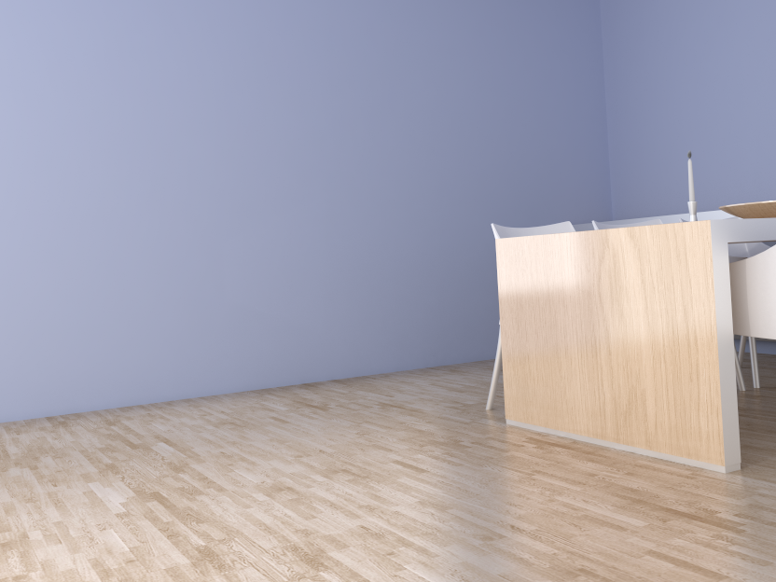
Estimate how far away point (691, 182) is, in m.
3.567
